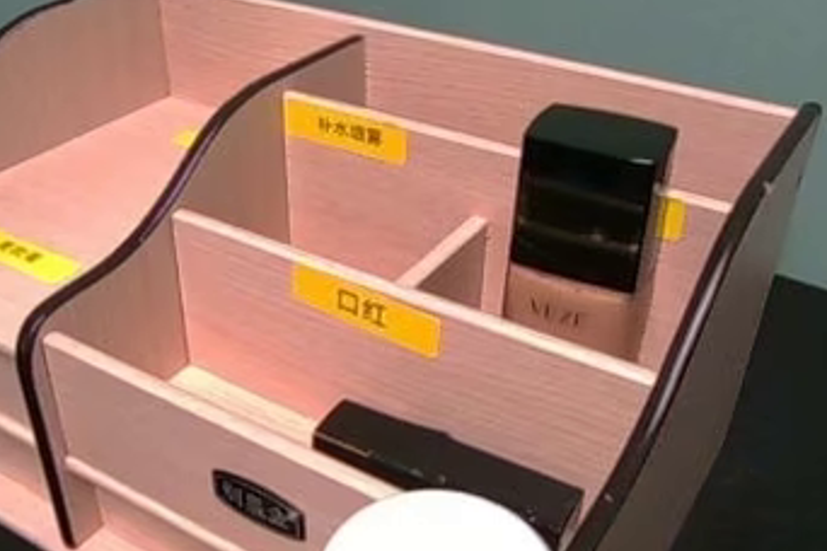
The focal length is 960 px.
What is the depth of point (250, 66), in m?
0.40
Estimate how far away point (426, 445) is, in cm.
27.2
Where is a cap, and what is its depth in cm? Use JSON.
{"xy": [593, 165], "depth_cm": 24.8}
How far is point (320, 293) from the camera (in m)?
0.28
